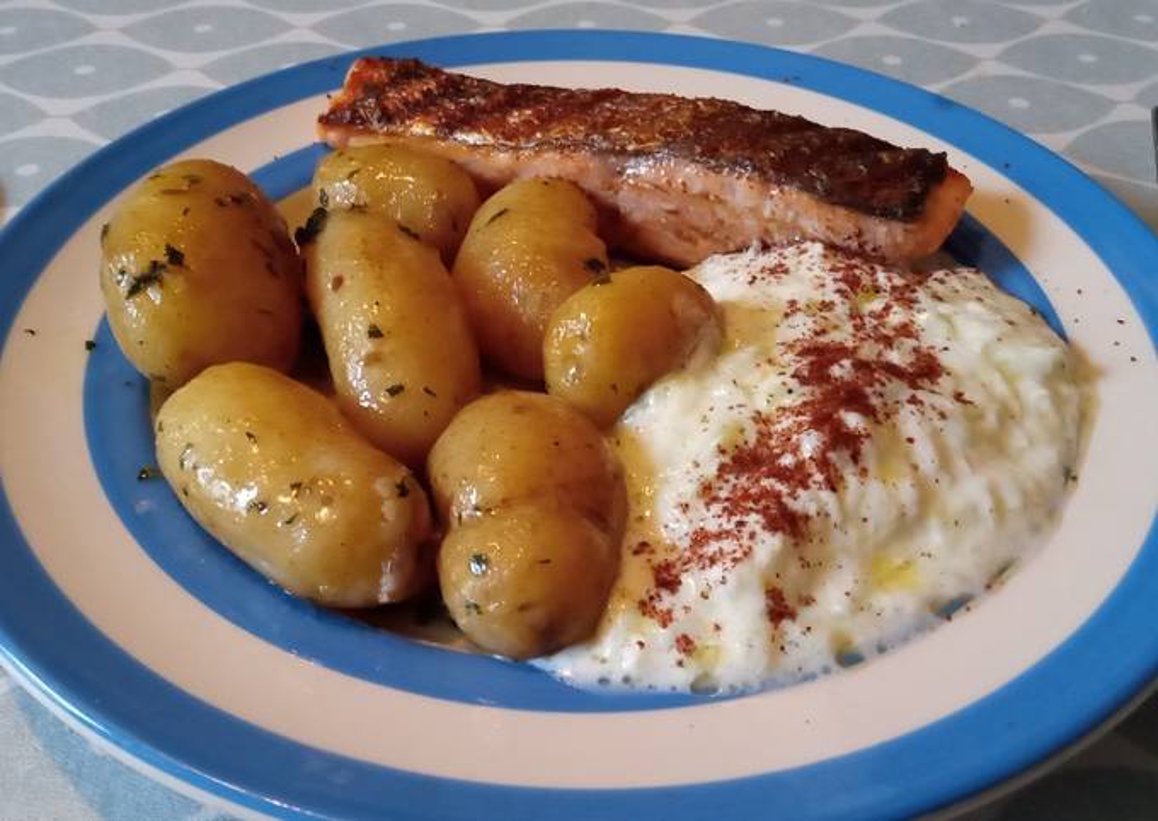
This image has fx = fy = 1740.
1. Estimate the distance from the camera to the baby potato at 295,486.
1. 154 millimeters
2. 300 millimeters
2
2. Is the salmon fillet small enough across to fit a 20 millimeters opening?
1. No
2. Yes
1
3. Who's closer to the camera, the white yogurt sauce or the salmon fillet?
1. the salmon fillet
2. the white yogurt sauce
2
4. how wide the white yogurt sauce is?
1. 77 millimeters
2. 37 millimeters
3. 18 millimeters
1
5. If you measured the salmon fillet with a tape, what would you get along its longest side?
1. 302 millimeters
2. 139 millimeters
2
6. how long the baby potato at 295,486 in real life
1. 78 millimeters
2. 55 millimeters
2
